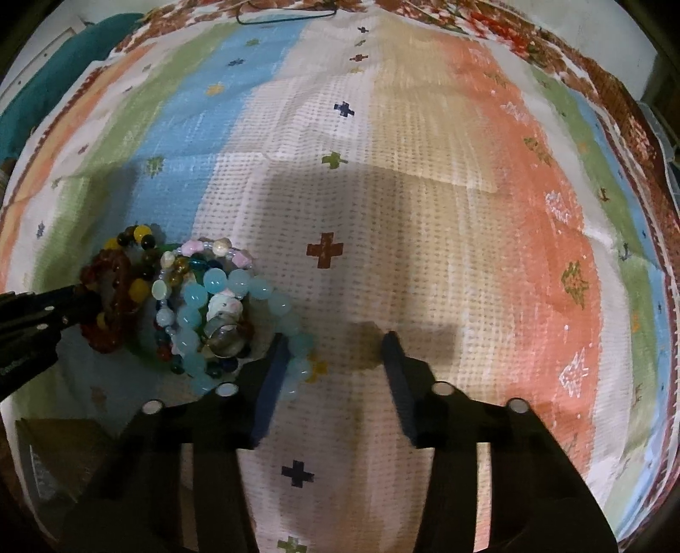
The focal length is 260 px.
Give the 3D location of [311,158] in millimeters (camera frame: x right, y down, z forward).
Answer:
(-18, -75, 153)

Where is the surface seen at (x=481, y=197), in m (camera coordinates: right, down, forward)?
(0.096, -0.054, 0.152)

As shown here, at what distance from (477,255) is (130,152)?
297mm

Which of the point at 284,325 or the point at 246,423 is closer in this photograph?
the point at 246,423

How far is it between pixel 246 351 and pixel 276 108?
17.5cm

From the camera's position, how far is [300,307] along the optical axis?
0.126 metres

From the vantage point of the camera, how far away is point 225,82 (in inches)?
7.61

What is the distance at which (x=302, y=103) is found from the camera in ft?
0.555

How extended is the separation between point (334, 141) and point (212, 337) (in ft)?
0.460

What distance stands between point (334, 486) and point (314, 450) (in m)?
0.023

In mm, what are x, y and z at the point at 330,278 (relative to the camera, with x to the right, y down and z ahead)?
(-5, 0, 131)

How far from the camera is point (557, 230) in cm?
15.2

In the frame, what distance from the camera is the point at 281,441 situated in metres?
0.106

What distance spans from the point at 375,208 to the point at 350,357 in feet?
0.267

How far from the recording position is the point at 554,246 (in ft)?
0.480

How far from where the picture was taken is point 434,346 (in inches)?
4.87

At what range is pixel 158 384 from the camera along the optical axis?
11.2cm

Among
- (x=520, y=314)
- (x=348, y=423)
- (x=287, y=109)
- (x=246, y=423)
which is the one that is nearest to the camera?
(x=246, y=423)

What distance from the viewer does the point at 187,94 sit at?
0.622ft

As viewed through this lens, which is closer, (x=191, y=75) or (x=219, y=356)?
(x=219, y=356)

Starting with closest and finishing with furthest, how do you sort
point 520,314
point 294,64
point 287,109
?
1. point 520,314
2. point 287,109
3. point 294,64

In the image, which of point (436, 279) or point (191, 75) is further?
point (191, 75)

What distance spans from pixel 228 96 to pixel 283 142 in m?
0.103
